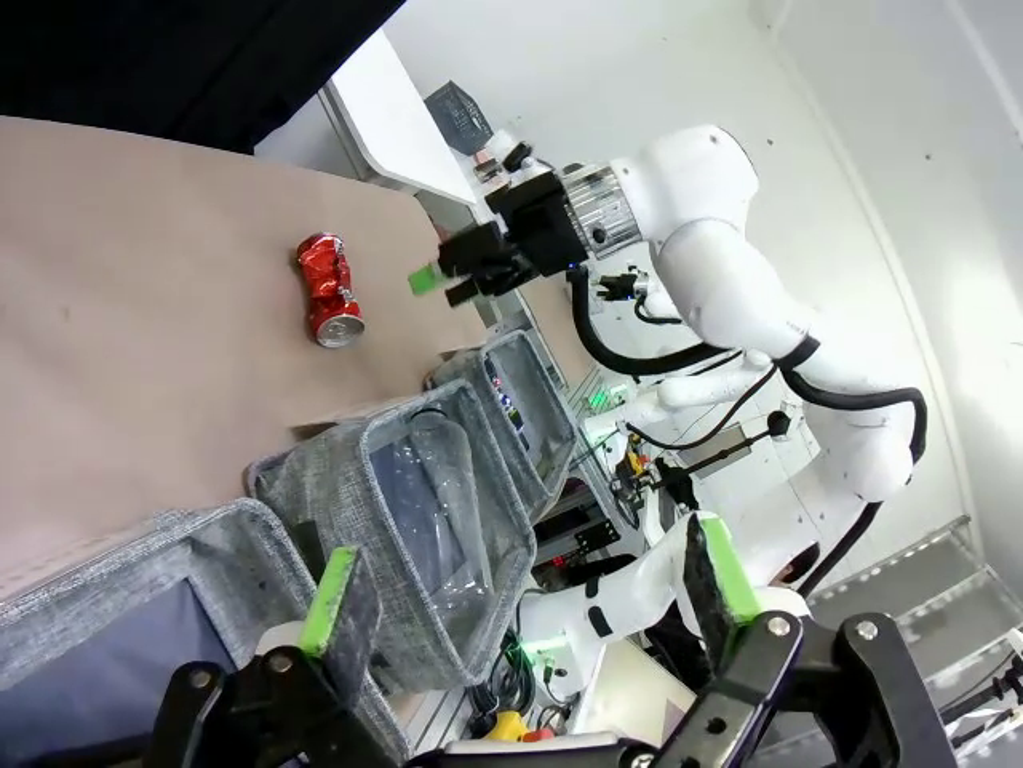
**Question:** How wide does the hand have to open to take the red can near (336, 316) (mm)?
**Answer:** 45 millimeters

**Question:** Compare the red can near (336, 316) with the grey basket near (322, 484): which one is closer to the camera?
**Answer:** the grey basket

